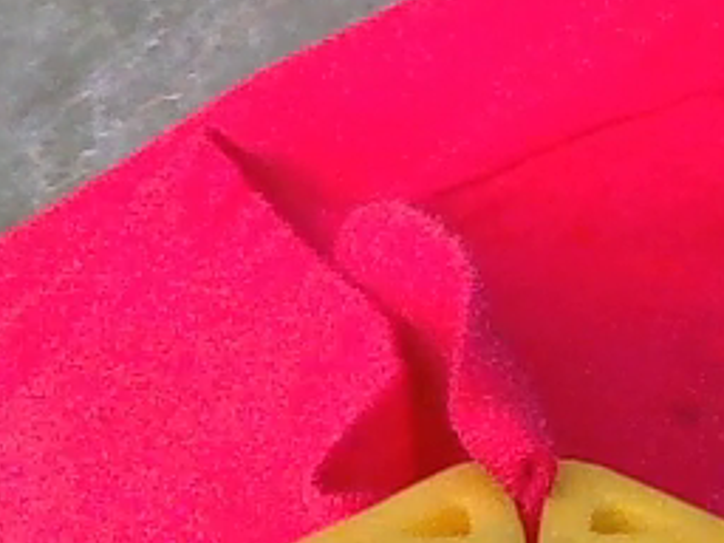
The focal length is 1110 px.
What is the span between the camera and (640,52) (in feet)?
0.768

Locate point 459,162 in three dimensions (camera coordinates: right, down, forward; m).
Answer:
(0.023, -0.026, 0.260)

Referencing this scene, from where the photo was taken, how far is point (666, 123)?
0.756 feet

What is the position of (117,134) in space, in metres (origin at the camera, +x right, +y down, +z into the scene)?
(-0.072, -0.042, 0.343)

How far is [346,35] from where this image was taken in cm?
28.7

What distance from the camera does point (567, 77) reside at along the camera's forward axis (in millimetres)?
246

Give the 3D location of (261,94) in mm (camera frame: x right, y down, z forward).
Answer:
(-26, -47, 298)

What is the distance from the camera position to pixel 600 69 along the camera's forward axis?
0.788 feet

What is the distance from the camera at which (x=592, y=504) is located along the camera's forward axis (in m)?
0.084

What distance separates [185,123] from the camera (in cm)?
31.9

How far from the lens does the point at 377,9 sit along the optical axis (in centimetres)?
29.3

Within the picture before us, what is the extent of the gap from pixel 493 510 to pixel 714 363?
5.90 inches

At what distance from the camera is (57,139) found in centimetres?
35.6
